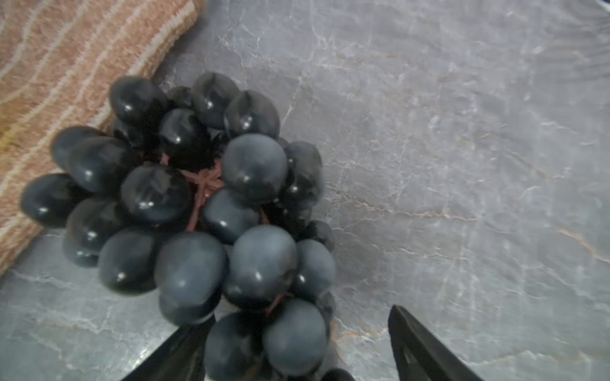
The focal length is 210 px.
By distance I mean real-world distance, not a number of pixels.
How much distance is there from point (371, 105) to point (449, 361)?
0.383 feet

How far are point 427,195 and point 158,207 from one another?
0.444 feet

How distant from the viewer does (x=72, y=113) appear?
0.307ft

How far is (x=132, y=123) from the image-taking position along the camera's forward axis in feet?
0.247

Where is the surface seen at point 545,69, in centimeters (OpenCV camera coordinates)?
(17.2, -8.1, 15.6)

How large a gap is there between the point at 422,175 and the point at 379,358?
10.1 cm

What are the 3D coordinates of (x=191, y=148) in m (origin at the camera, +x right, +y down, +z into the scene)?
(-0.042, -0.014, 0.079)

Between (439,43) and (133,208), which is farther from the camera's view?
(439,43)

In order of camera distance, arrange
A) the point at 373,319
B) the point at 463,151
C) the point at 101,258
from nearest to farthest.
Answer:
the point at 101,258
the point at 373,319
the point at 463,151

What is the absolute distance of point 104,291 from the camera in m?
0.097

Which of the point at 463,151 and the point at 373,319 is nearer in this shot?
the point at 373,319

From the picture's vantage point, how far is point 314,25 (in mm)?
129

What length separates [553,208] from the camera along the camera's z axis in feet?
0.473

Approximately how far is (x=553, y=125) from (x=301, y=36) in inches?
7.21

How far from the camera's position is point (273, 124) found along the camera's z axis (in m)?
0.068

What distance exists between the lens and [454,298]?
126 mm

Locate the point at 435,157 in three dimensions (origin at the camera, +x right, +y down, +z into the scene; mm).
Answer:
(81, -19, 133)

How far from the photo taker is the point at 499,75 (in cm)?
14.8

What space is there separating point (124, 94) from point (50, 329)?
0.104 m

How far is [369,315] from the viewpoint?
0.117 metres

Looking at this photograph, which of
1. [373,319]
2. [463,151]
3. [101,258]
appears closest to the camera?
[101,258]

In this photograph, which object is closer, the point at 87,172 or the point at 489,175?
the point at 87,172

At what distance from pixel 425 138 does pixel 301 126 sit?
78 millimetres
